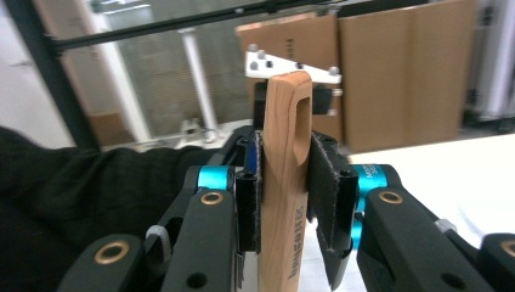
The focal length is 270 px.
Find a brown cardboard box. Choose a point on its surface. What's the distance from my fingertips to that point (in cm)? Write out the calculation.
Where the fingertips would meet: at (278, 161), depth ≈ 11.2 cm
Brown cardboard box: at (406, 45), depth ≈ 152.0 cm
Ahead = object depth − fingertip depth = 152.0 − 11.2 = 140.8 cm
Right of the fingertips ≈ 85.4 cm
Down from the fingertips ≈ -58.5 cm
Total distance = √(ahead² + right² + down²) = √(140.8² + 85.4² + (-58.5)²) = 174.8 cm
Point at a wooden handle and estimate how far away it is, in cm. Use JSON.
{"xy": [287, 128], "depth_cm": 9.3}
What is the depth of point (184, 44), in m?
2.288
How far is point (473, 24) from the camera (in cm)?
148.7
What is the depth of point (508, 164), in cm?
44.1
